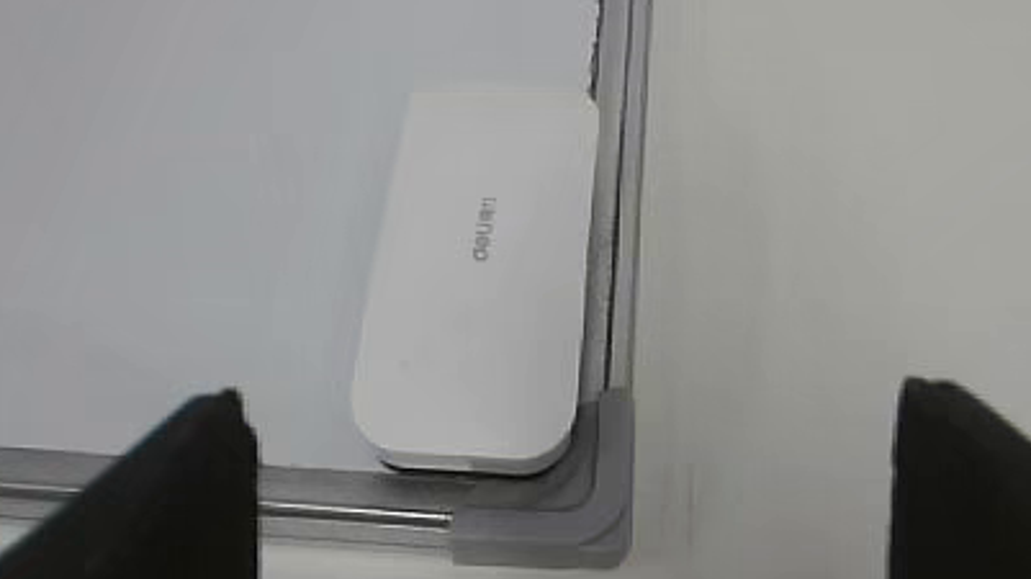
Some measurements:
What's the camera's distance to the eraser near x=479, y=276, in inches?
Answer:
I'd say 14.9in.
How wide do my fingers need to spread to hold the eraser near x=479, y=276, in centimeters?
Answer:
Somewhere near 6.6cm.
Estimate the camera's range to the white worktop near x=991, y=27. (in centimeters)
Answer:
Depth: 46.8cm.
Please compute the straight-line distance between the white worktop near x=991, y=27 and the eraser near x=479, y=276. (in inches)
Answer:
Somewhere around 8.7in.
